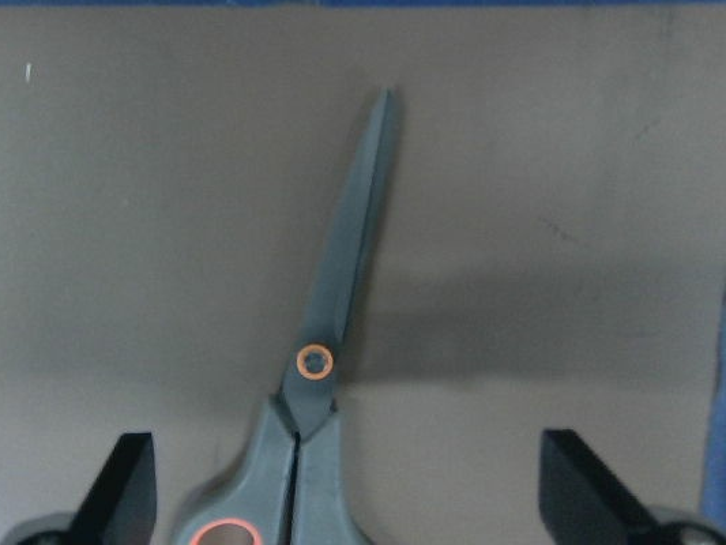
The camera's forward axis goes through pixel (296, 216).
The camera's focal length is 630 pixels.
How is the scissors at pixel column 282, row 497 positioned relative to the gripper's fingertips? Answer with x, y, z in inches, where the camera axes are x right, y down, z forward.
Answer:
(-0.6, 1.1, 1.3)
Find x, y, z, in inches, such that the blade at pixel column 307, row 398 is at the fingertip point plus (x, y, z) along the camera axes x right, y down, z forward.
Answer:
(-0.3, -0.1, 1.2)
